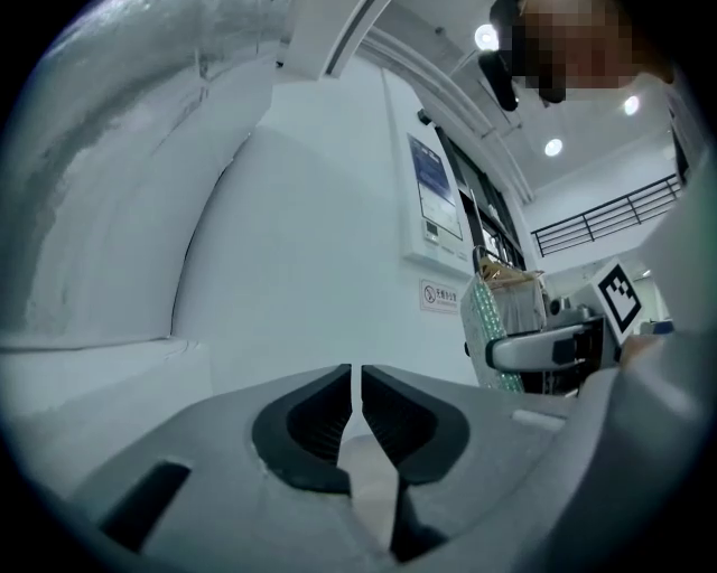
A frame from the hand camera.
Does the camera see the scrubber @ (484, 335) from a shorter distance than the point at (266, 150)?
Yes
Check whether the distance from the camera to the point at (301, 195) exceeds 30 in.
No
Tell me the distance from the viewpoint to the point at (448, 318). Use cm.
62.5 cm
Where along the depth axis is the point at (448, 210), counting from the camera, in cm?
75.6 cm
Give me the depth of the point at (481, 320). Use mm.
127 mm
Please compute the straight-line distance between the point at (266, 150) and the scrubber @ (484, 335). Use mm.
650 mm
